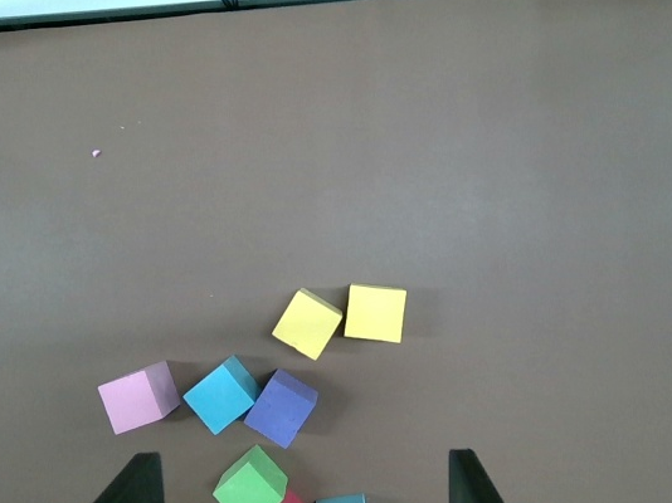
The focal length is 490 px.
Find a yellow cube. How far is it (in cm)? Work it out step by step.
Position in the image: (306, 327)
Opposite edges: (294, 347), (322, 299)
Span in pixels = sqrt((322 - 294)**2 + (347 - 299)**2) = 56 px
Physical span ~ 6.3 cm
Distance from the camera = focal length * physical span / span in pixels = 490 * 6.3 / 56 = 55.1 cm
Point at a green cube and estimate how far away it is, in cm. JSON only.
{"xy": [251, 491], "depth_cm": 56.0}
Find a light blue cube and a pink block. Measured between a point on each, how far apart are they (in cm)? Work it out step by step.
Light blue cube: at (228, 391), depth ~ 55.5 cm
Pink block: at (141, 397), depth ~ 55.1 cm
Gap in the image plane ~ 9.8 cm
Depth gap = 55.5 - 55.1 = 0.4 cm
Straight-line distance = sqrt(gap in the image plane**2 + depth gap**2) = sqrt(9.8**2 + 0.4**2) = 9.8 cm
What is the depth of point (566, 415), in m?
0.605
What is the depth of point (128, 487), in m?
0.125
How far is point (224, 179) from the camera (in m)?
0.608
